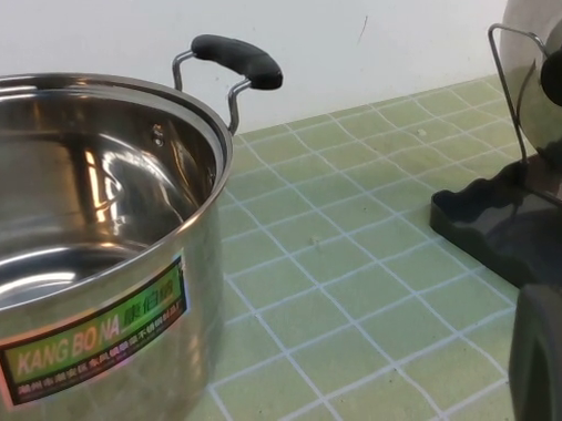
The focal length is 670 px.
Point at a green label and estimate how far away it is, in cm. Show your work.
Location: (48, 362)
Opposite edges: (4, 379), (186, 293)
Span in pixels = √((186 - 4)² + (379 - 293)²) = 201 px
Real span ≈ 8.4 cm
Distance = focal length × real span / span in pixels = 670 × 8.4 / 201 = 28.0 cm
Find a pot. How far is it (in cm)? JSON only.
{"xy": [90, 177], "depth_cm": 45.6}
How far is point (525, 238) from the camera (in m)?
0.505
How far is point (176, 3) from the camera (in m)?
0.579
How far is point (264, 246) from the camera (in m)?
0.510
